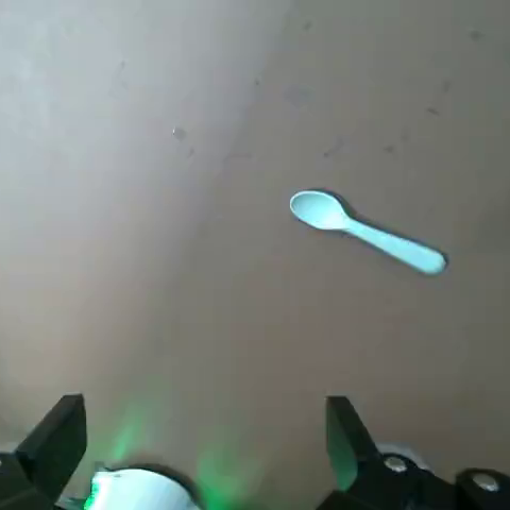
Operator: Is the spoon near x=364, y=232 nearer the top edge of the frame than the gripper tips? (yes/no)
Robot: yes
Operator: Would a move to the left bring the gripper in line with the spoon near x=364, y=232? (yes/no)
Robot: no
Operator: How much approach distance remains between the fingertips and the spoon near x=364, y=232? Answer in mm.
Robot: approx. 242mm
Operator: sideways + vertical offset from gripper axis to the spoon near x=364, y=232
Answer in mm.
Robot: right: 134mm, then up: 50mm
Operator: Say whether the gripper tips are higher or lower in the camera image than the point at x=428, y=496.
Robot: higher
